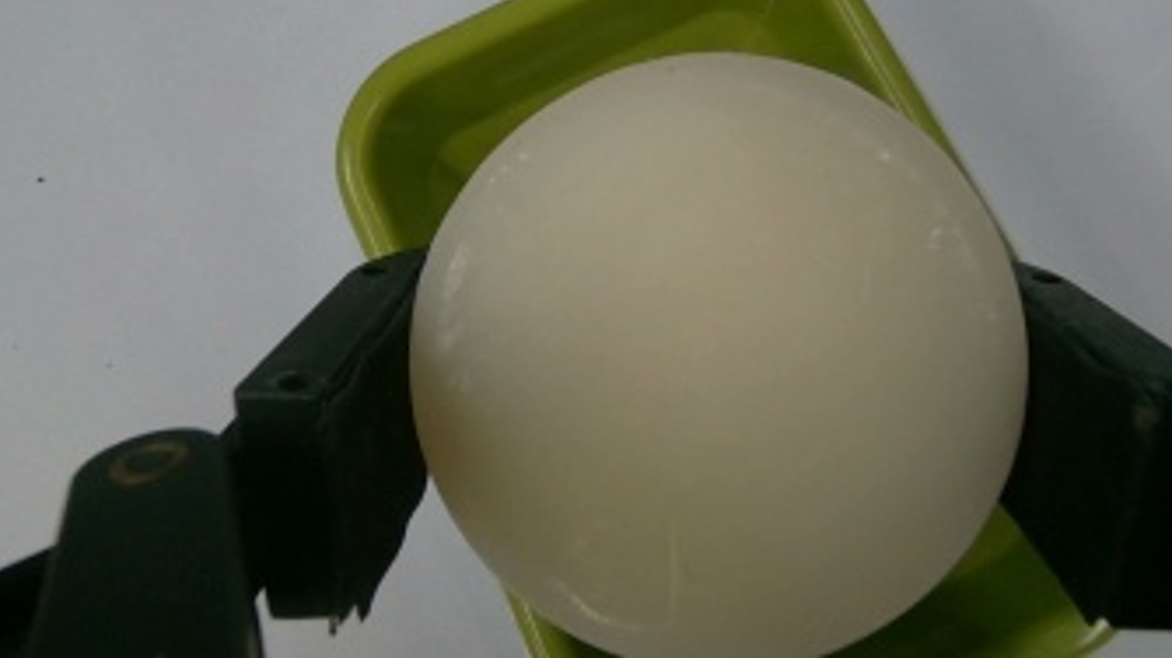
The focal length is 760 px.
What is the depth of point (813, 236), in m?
0.07
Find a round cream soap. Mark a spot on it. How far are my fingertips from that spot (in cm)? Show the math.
Where the fingertips would meet: at (681, 282), depth ≈ 11.2 cm
Round cream soap: at (718, 327), depth ≈ 7.1 cm
Forward = object depth - fingertip depth = 7.1 - 11.2 = -4.1 cm
Right of the fingertips ≈ 0.0 cm
Down from the fingertips ≈ 0.2 cm
Straight-line distance = √(forward² + right² + down²) = √((-4.1)² + 0.0² + 0.2²) = 4.1 cm
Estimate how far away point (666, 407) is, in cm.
7.2
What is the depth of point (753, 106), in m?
0.07
